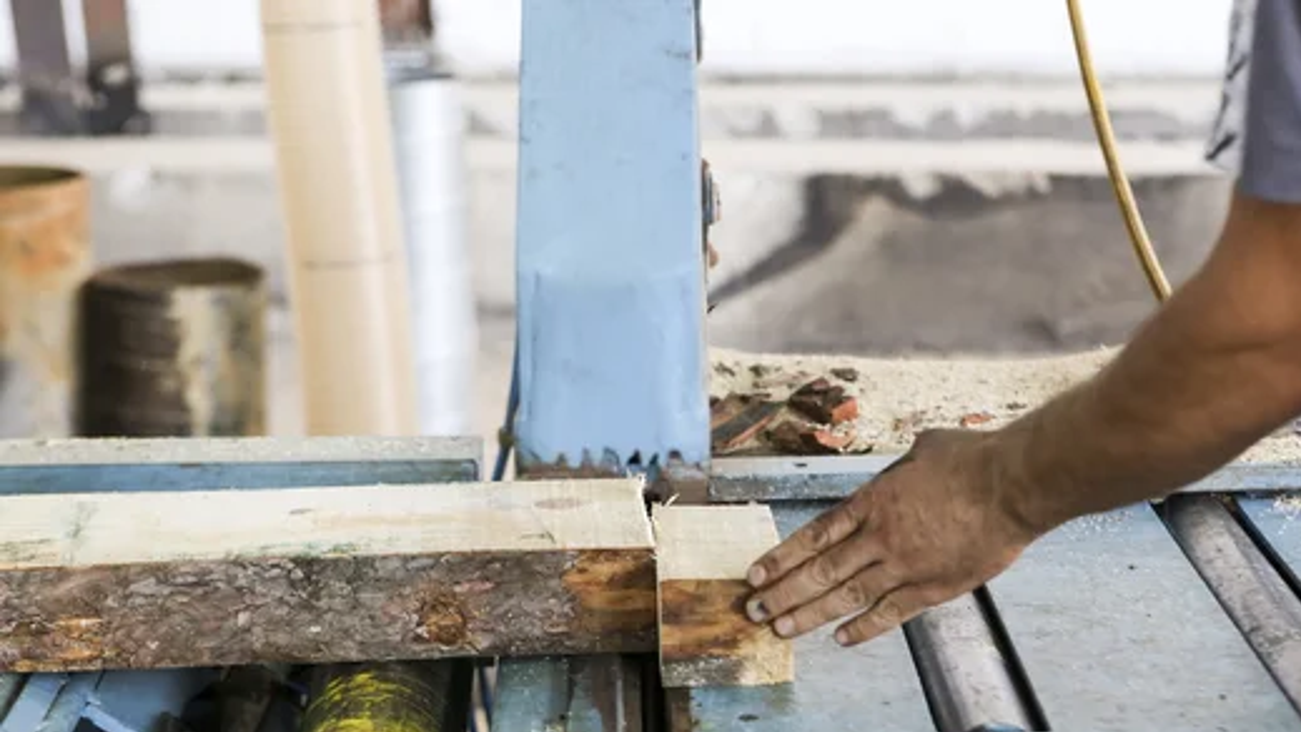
<question>Depth to the wooden plank at pixel x=715, y=600, please. Report lengths in feet. Tell me briefly.</question>
<answer>7.9 ft or so.</answer>
